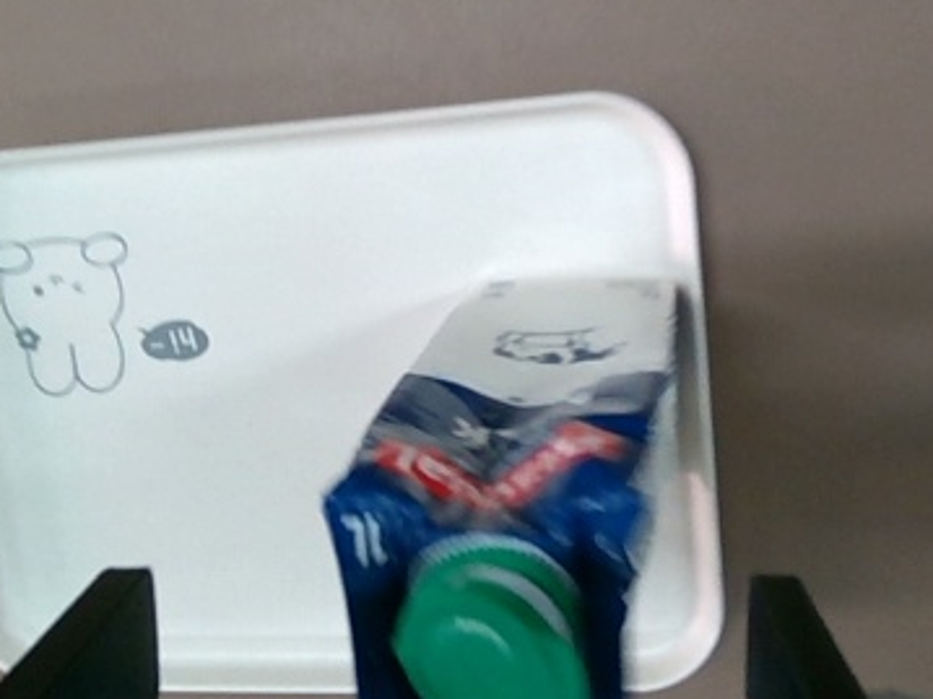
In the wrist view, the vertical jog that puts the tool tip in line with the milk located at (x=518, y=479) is 1.1 cm up.
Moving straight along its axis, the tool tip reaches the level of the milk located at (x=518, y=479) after 2.5 cm.
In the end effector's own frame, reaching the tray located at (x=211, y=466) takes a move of 11.0 cm to the left, 5.5 cm down and 22.0 cm forward.
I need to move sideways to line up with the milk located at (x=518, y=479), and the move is 0.9 cm to the right.
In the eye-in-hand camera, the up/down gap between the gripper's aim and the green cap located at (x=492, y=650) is 0.6 cm down.
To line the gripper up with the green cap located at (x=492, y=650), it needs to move 0.5 cm to the right.
